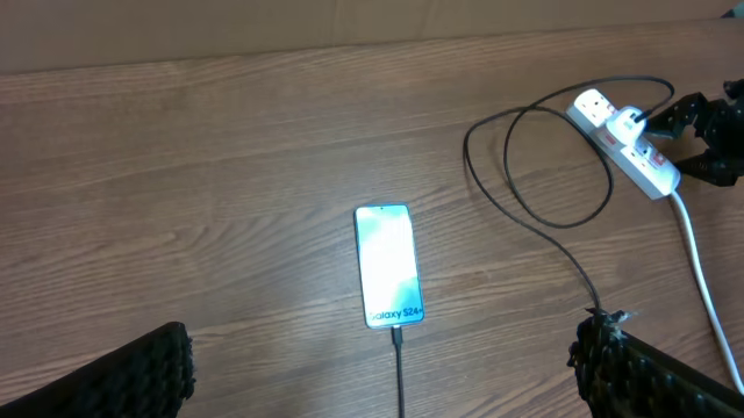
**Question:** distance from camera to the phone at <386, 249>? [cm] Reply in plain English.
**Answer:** From the lens, the phone at <386, 249> is about 50.0 cm away.

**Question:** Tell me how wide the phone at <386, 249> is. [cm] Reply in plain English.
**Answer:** To grasp the phone at <386, 249>, the gripper must open about 7.6 cm.

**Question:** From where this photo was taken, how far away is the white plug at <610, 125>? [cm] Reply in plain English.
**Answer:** Along the camera's viewing axis, the white plug at <610, 125> is 56.8 cm out.

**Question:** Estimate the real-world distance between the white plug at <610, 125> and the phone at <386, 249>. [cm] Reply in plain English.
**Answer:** The distance from the white plug at <610, 125> to the phone at <386, 249> is 39.2 cm.

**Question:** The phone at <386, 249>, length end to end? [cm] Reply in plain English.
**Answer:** Based on the photo, the length of the phone at <386, 249> is estimated at 15.6 cm.

